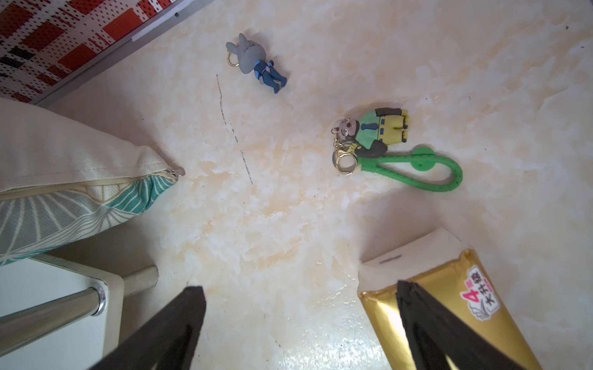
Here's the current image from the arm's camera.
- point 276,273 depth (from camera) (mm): 243
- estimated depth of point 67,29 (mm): 346
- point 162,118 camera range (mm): 304
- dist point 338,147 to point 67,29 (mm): 481
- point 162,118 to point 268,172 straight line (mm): 183
